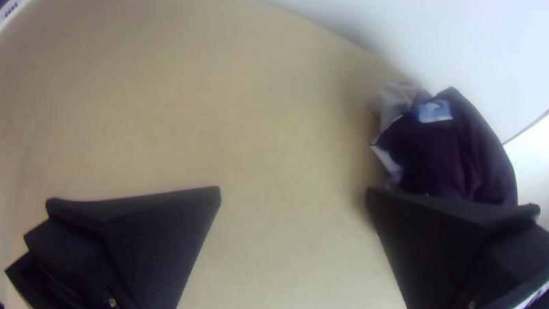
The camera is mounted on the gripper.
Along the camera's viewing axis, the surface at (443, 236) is 4.9 cm out.
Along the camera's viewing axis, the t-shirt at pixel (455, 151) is 20.1 cm out.
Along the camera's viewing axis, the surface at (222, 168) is 24.2 cm out.
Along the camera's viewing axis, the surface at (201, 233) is 9.5 cm out.
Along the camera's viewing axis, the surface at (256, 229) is 22.5 cm out.
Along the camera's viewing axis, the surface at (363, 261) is 23.2 cm out.
